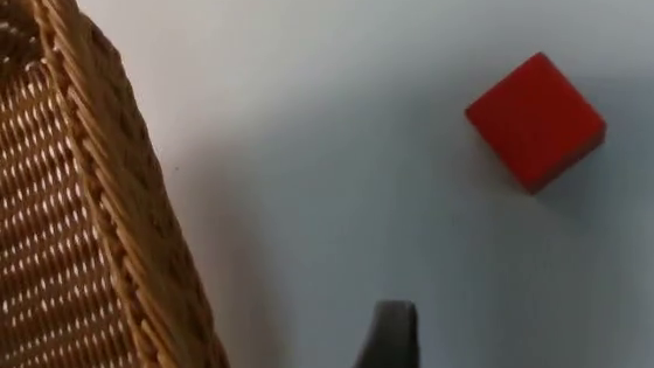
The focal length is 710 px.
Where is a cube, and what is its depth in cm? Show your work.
Location: (536, 119)
Edges: (496, 154), (577, 91)
Size in pixels = √((577 - 496)² + (154 - 91)²) = 103 px
True size ≈ 4.8 cm
Depth = focal length × true size / size in pixels = 710 × 4.8 / 103 = 33.1 cm
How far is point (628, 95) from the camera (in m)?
0.380
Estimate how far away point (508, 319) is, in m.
0.379
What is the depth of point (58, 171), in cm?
38.0
